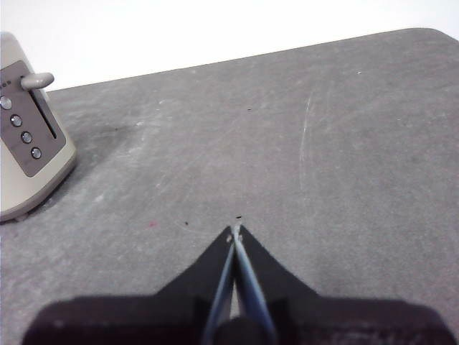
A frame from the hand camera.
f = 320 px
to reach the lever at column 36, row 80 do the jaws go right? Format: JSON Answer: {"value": false}
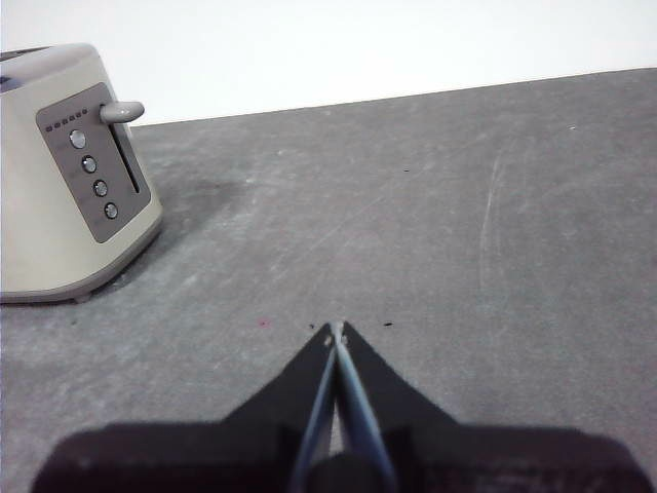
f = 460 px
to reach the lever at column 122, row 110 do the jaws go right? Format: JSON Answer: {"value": false}
